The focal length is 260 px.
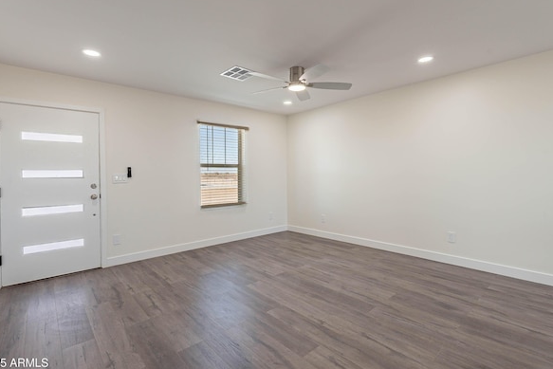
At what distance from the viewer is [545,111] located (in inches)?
113

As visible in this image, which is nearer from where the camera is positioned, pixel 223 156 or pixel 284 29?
pixel 284 29

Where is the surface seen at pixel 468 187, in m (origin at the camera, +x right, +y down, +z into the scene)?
(2.62, 0.04, 3.45)

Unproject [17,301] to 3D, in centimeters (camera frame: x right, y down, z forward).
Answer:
(-272, 122, 282)

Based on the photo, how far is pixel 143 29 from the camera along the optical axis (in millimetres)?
2402

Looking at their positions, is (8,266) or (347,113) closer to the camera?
(8,266)

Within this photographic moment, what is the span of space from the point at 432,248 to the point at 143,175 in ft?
14.9

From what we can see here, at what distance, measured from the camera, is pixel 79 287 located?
123 inches

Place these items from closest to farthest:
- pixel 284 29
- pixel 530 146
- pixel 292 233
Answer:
pixel 284 29
pixel 530 146
pixel 292 233

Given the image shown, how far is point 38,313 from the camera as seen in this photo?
2562 millimetres

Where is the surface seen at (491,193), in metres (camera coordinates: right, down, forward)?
(2.78, 0.11, 3.26)

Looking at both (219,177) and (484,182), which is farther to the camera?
(219,177)

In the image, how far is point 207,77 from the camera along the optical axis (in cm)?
357

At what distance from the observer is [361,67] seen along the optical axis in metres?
3.25

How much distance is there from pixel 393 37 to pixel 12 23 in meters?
3.47

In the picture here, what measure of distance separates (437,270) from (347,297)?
1.55 meters

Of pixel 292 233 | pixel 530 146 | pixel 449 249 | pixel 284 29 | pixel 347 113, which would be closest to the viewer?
pixel 284 29

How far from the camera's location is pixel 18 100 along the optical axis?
3.21 m

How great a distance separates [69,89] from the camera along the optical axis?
3.52 m

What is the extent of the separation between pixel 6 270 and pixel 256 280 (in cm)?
298

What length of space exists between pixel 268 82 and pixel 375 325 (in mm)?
3240

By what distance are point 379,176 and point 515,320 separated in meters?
2.54

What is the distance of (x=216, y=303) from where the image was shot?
2.69 meters
